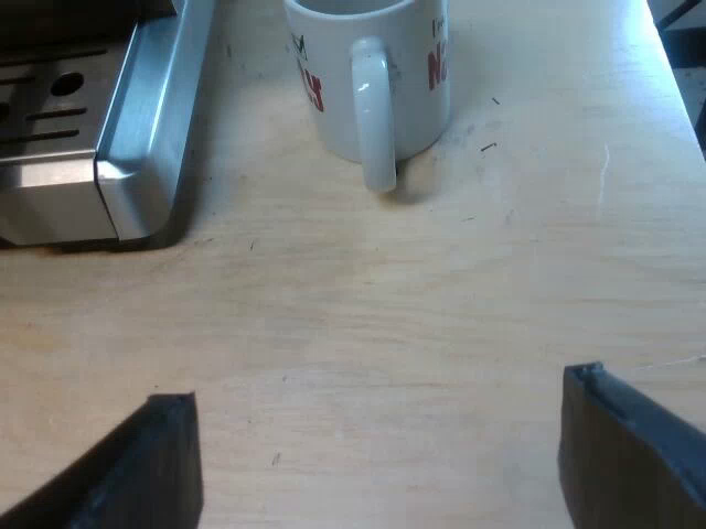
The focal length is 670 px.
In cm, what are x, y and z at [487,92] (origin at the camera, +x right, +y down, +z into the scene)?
(7.3, -10.9, 39.8)

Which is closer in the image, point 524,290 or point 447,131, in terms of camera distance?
point 524,290

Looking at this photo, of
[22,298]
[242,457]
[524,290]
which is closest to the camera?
[242,457]

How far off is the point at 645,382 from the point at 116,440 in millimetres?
250

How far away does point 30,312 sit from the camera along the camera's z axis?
0.351 meters

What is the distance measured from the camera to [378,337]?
0.316m

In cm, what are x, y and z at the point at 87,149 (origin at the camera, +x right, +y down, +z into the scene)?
(-13.2, -6.1, 32.6)

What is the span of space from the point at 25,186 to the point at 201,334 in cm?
10.9

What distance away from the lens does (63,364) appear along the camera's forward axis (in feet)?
1.085

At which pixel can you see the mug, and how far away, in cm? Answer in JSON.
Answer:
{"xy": [375, 66], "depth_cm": 30.0}

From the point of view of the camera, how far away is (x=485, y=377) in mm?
298

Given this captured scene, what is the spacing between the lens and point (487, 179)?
361 mm

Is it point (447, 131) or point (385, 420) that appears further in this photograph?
point (447, 131)

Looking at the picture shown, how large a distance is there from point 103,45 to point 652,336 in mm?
321

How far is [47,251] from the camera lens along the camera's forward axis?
0.373 metres

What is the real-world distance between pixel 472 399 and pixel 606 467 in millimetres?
200

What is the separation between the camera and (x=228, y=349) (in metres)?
0.323

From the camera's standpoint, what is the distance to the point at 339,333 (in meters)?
0.320
